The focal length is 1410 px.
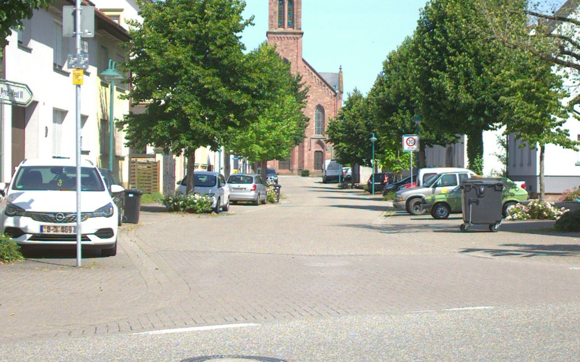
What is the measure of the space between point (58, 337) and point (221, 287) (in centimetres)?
499

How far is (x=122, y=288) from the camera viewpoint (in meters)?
16.1

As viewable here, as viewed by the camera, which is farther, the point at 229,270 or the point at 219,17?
the point at 219,17

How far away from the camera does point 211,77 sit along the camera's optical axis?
49.7m

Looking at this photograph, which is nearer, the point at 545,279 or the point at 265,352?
the point at 265,352

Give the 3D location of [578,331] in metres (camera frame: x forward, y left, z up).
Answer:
(12.46, -2.57, -1.33)

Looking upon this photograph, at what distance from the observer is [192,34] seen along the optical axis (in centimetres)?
5008

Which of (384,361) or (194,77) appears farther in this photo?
(194,77)

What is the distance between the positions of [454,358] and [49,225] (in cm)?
1097

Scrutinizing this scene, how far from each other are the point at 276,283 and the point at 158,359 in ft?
21.9

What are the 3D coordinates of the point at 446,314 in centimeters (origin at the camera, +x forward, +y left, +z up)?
(1377, -153, -130)

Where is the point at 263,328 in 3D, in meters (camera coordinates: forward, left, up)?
(12.33, 0.23, -1.29)

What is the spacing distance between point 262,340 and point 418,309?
331cm

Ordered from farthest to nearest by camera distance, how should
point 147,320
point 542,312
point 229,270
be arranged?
1. point 229,270
2. point 542,312
3. point 147,320

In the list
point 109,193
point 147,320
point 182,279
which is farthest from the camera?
point 109,193

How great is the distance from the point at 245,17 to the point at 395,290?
3449 centimetres

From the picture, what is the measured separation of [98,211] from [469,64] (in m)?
37.2

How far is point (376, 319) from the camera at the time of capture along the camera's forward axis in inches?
519

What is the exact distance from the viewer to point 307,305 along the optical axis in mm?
14462

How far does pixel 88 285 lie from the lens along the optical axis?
16384mm

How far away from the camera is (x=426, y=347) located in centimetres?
1120

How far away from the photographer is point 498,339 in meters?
11.8

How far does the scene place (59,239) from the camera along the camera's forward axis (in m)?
20.6
